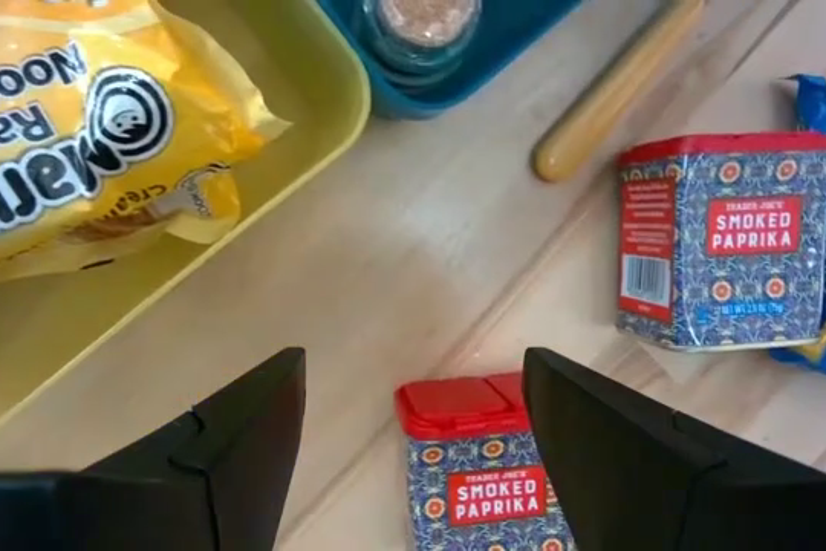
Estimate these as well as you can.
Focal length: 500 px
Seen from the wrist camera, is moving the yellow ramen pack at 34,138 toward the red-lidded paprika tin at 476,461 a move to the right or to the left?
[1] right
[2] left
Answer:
[1]
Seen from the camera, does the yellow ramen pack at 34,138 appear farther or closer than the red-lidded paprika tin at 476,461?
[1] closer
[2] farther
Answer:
[1]
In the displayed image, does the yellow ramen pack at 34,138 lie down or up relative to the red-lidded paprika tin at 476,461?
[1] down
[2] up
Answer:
[2]
